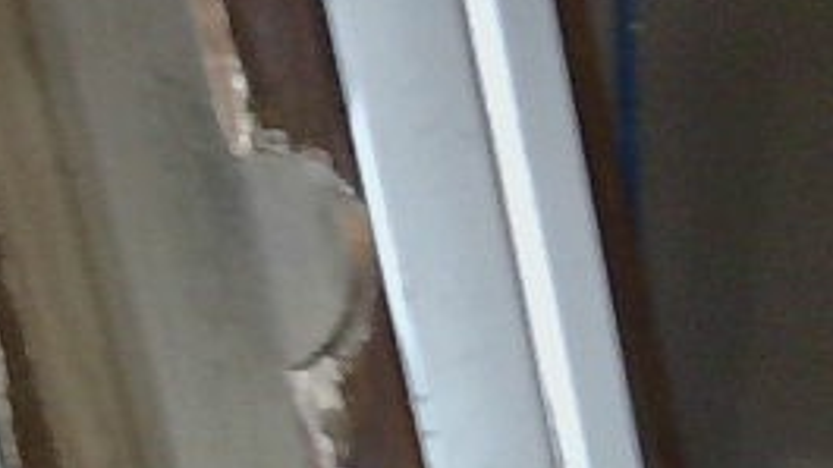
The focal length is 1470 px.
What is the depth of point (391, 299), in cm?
25.4
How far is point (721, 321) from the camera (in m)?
0.452
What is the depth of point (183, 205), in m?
0.397
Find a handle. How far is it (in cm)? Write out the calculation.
Location: (504, 237)
Endpoints: (363, 176), (578, 130)
Apparent size = sqrt((578 - 363)^2 + (176 - 130)^2) = 220 px
Actual size: about 3.9 cm
Depth = focal length * actual size / apparent size = 1470 * 3.9 / 220 = 26.1 cm
